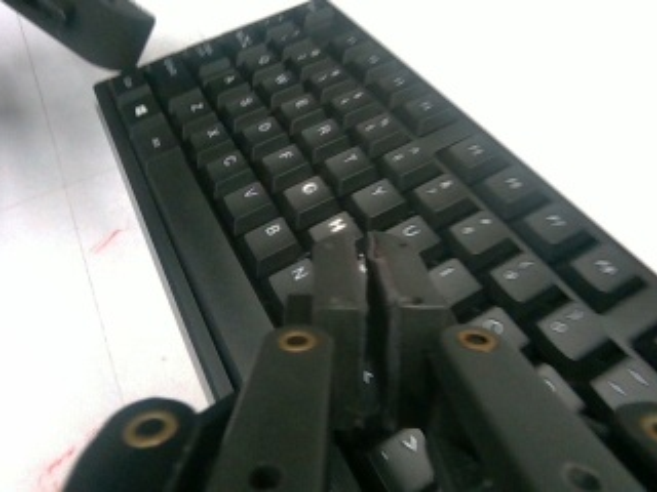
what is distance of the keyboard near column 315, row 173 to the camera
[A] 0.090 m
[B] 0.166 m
[B]
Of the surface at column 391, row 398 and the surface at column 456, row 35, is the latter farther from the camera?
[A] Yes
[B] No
[A]
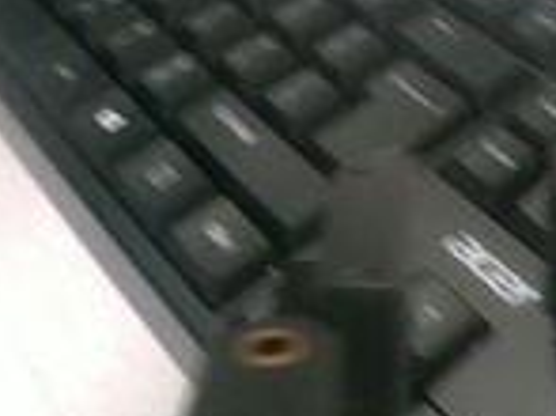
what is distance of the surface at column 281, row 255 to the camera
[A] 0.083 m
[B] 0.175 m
[B]
